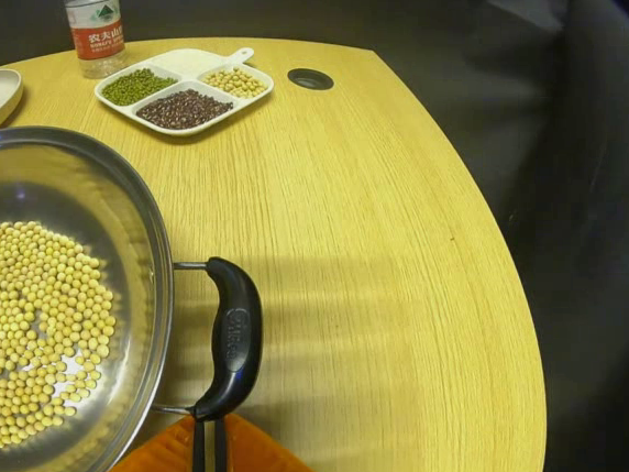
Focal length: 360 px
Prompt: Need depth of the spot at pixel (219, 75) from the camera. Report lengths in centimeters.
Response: 34.5

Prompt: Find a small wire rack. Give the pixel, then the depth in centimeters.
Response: no small wire rack in view

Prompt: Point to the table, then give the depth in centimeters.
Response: (377, 286), 23.9 cm

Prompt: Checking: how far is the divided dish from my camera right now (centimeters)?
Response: 31.9

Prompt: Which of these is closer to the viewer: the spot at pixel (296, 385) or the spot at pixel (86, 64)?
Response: spot at pixel (296, 385)

